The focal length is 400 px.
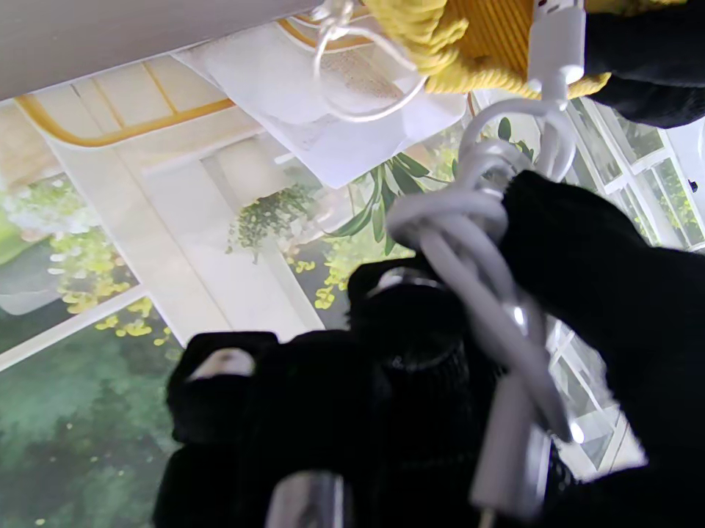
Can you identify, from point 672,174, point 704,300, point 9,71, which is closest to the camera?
point 704,300

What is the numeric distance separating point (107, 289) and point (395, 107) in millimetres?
412

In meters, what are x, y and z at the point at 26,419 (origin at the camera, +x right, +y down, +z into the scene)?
(-0.273, 0.131, 0.362)

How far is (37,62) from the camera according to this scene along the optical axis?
36.7 cm

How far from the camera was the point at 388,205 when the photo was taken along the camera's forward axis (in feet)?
1.78

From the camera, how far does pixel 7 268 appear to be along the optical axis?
0.38 m

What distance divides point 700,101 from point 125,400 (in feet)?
1.55

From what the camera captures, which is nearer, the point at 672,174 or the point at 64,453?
the point at 64,453

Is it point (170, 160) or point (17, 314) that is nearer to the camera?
point (17, 314)

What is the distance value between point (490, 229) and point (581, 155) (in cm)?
85.0

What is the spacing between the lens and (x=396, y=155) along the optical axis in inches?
22.00

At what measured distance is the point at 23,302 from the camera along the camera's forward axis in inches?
14.78

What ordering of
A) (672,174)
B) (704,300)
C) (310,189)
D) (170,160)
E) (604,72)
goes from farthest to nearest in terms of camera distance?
(672,174) > (310,189) > (170,160) > (604,72) > (704,300)

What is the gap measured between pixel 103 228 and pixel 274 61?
274mm

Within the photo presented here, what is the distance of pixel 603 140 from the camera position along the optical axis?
2.785 ft

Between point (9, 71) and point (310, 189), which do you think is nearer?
point (9, 71)

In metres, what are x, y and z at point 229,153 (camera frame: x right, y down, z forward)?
(-0.136, -0.125, 0.464)

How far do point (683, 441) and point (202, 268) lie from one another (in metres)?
0.43

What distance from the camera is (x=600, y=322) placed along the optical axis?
65mm

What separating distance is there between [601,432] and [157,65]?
84.1cm

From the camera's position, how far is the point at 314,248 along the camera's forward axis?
49.2 cm

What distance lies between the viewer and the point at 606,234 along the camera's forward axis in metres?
0.07

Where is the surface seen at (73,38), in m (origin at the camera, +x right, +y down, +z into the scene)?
(-0.238, -0.194, 0.362)
